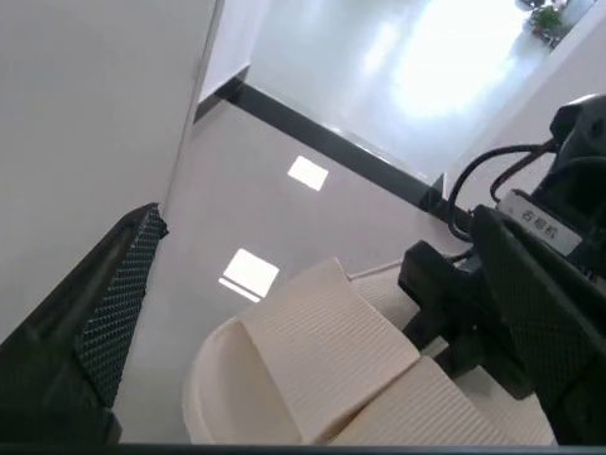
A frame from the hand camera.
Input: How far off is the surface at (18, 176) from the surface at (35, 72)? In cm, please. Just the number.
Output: 4.7
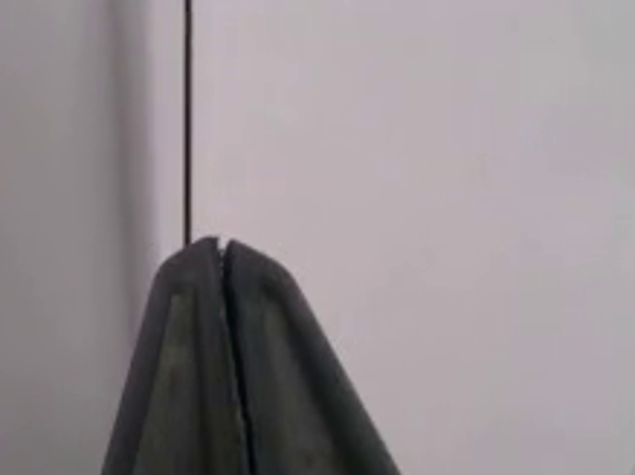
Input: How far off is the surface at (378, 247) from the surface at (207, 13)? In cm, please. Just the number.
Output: 13.0
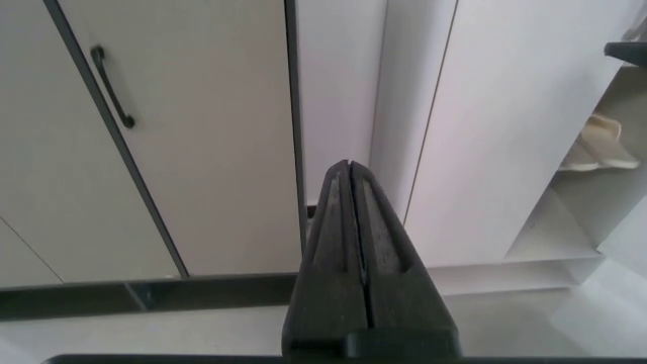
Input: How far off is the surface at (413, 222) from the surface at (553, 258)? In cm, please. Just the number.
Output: 37.1
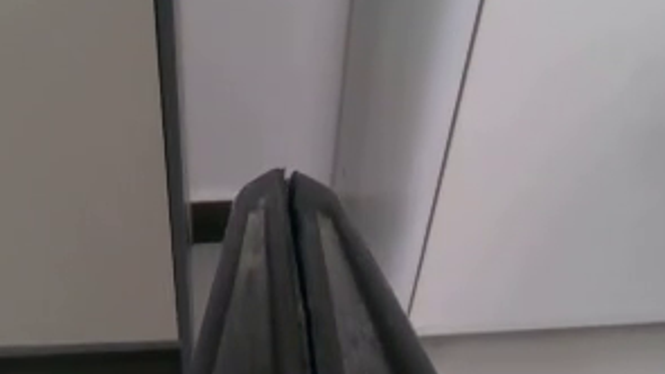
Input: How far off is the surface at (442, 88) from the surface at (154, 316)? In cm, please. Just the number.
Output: 27.6
